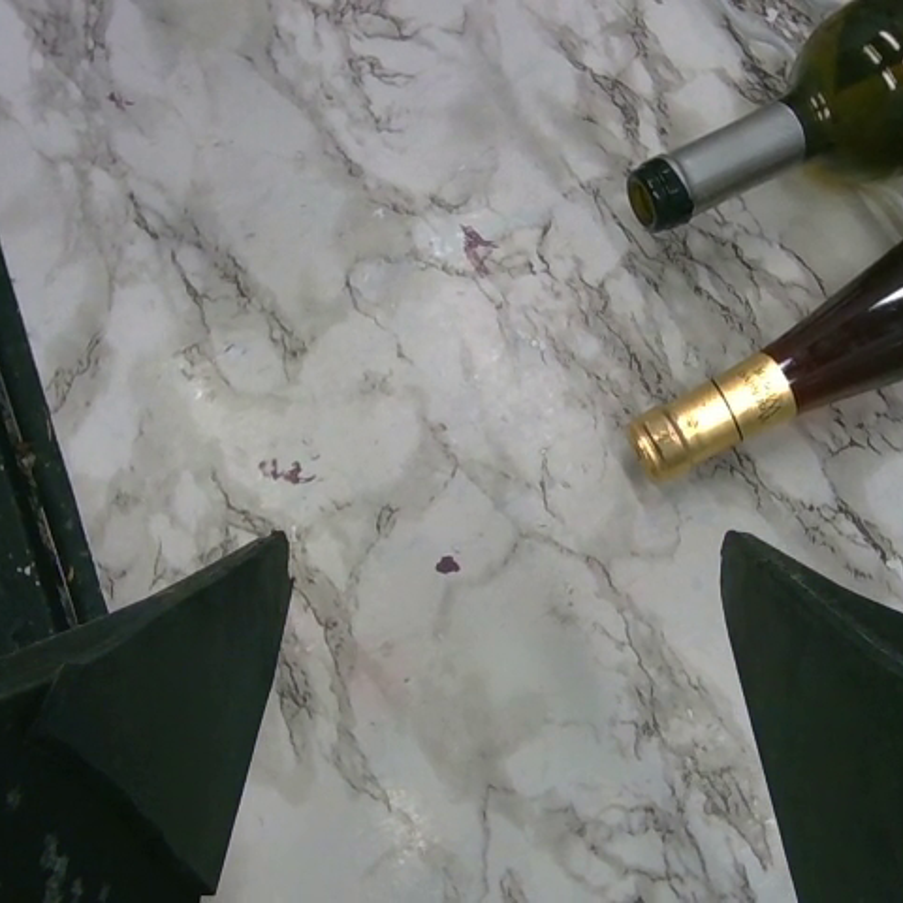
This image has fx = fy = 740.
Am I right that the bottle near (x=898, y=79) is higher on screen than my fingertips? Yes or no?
yes
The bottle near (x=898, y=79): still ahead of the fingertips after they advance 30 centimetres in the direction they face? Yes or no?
no
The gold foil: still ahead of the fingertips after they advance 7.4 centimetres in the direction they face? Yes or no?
yes
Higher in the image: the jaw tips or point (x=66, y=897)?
the jaw tips
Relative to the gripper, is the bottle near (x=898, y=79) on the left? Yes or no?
no
